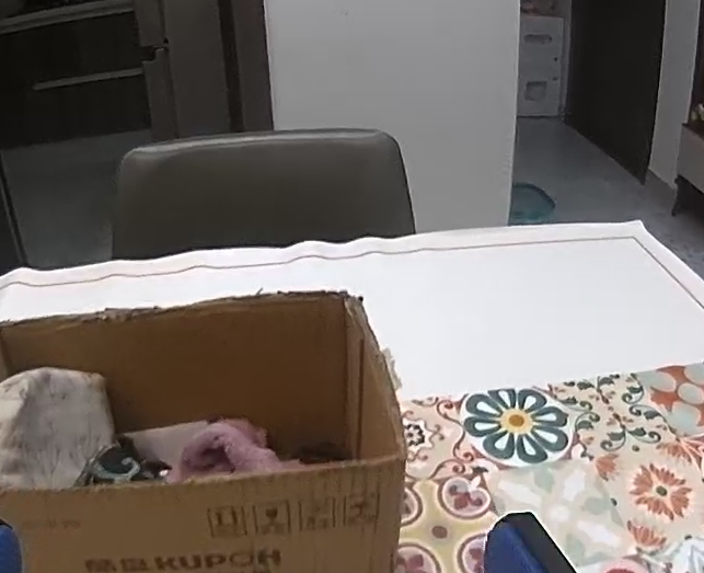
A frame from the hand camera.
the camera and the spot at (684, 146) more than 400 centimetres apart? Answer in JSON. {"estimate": false}
